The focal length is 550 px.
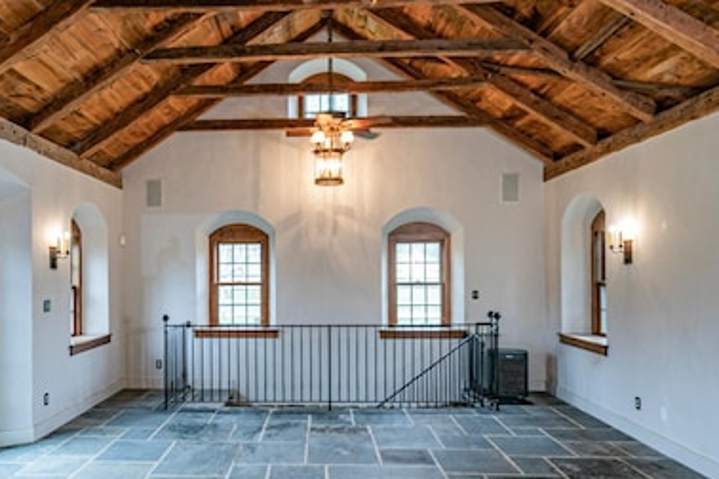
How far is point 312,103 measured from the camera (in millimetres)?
7788

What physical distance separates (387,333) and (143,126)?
4.17 meters

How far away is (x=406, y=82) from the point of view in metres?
6.63

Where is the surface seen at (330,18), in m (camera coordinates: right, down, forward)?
(-0.40, -2.63, 7.00)

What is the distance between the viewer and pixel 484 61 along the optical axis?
636 centimetres

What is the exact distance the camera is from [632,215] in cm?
579

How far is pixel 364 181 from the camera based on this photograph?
25.1 ft

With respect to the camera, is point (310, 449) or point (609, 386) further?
point (609, 386)

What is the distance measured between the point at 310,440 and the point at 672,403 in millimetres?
3203

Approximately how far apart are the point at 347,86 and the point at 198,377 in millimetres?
4303

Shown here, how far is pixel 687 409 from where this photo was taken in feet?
15.8

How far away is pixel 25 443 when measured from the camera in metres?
4.71

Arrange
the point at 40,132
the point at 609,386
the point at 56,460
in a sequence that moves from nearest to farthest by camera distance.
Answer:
the point at 56,460
the point at 40,132
the point at 609,386

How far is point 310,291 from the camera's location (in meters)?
7.53

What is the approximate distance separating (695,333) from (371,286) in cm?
377

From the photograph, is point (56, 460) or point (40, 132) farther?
point (40, 132)

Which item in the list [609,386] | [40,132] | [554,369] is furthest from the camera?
[554,369]

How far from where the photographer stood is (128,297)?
734cm

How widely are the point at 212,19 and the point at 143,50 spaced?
0.85m

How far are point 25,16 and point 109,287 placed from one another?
151 inches

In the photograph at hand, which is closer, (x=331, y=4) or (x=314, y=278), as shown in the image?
(x=331, y=4)

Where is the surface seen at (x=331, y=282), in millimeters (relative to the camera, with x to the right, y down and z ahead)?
(-404, 607, 7550)

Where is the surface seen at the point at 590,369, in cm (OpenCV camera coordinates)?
(260, 152, 654)
